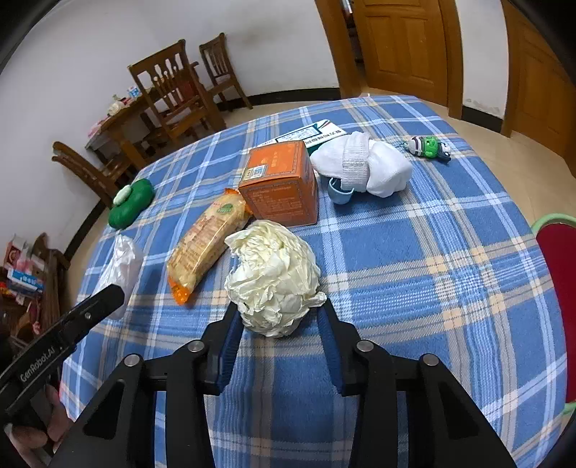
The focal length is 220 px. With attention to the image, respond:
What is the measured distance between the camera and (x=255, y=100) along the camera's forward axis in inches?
76.72

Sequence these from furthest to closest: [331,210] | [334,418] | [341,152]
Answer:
[331,210] → [341,152] → [334,418]

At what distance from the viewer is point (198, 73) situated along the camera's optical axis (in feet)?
5.920

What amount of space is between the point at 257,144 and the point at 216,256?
0.179m

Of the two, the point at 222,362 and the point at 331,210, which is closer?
the point at 222,362

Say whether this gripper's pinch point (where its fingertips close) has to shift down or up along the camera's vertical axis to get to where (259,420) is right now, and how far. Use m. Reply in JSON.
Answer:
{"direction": "down", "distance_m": 0.064}

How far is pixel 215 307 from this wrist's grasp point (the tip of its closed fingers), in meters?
0.057

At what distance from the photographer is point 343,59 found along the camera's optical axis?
1202 millimetres

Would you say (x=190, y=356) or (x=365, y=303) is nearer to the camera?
(x=190, y=356)

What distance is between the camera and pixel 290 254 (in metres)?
0.112

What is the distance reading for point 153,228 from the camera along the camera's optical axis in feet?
0.792

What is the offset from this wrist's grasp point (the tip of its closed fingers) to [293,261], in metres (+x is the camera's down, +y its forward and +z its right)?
(-0.029, -0.018, 0.004)

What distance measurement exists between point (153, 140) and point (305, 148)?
157.6 cm

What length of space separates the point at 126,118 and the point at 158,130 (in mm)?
308

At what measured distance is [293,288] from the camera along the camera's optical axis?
105mm

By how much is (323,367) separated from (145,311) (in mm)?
163

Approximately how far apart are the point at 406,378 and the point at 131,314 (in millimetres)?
226

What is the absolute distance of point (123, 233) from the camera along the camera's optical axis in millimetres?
266

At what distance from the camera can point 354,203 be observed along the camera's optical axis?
0.167 meters

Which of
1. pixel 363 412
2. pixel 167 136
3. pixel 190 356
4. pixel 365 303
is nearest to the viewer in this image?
pixel 363 412

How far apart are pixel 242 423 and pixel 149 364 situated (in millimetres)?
74

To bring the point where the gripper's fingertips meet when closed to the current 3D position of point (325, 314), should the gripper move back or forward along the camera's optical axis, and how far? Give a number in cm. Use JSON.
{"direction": "back", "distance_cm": 2.7}

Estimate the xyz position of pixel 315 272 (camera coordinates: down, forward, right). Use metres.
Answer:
(0.014, 0.118, 0.017)

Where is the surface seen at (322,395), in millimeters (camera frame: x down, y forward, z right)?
(81, 100, 21)

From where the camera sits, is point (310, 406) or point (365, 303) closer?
point (310, 406)

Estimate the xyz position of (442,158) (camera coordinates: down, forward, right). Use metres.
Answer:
(-0.083, 0.159, 0.152)

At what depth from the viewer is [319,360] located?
0.112 metres
